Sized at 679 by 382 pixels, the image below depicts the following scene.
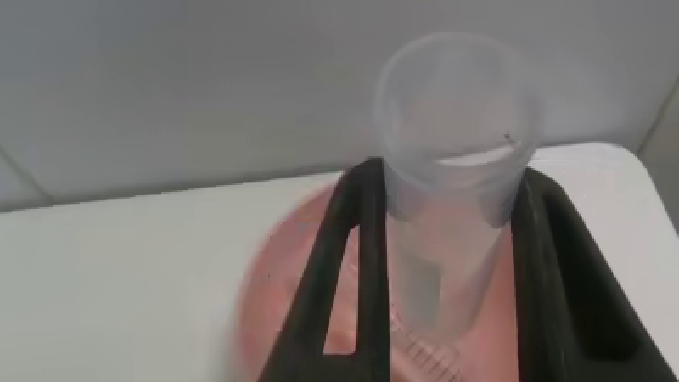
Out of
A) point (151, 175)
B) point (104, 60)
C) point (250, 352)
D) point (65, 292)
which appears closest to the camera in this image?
point (250, 352)

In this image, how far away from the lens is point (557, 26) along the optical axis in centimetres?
27.7

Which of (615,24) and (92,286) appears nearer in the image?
(615,24)

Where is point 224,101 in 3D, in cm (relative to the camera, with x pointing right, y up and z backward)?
(-6.1, 4.9, -30.9)

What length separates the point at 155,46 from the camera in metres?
0.276

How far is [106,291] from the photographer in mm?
331

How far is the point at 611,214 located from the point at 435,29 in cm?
16.2

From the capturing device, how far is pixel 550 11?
269 millimetres

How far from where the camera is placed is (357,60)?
29.1 cm

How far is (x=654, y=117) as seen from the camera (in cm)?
34.4

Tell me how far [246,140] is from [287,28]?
86 mm

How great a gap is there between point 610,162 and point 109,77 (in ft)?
0.990

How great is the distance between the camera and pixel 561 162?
351mm

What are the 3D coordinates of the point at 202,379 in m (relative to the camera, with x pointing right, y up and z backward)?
(-0.070, -0.099, -0.295)

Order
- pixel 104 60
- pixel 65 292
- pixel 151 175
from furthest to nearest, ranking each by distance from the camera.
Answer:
pixel 151 175
pixel 65 292
pixel 104 60

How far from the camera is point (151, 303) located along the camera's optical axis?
1.062 feet

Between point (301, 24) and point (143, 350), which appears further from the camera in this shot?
point (143, 350)

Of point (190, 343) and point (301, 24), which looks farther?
point (190, 343)

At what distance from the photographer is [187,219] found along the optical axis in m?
0.354

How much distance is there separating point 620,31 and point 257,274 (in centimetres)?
22.5

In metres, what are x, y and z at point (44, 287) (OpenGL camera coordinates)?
(-0.169, -0.056, -0.337)

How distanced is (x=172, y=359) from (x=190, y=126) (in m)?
0.128

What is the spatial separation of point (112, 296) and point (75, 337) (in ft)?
0.092
